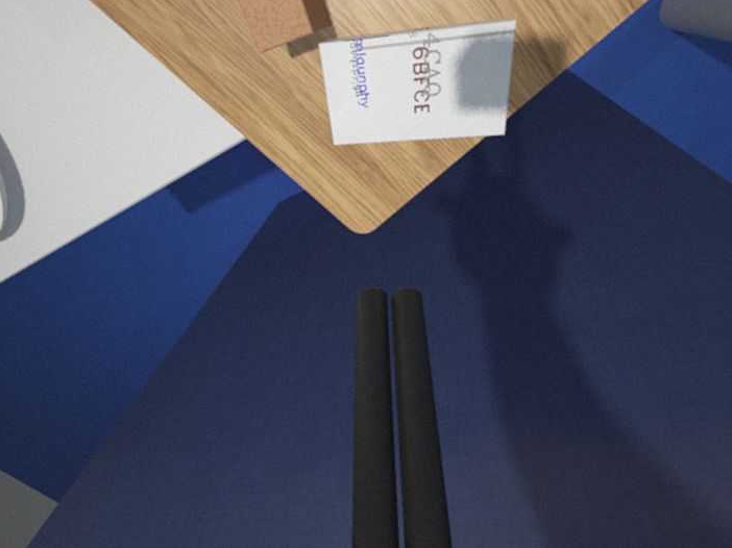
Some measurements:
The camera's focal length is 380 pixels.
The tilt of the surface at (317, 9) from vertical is 0 deg.
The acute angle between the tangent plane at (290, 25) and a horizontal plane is 0 deg.
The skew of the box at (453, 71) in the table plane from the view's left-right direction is 6 deg.
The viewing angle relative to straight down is 39 deg.
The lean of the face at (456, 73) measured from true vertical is 90 deg.
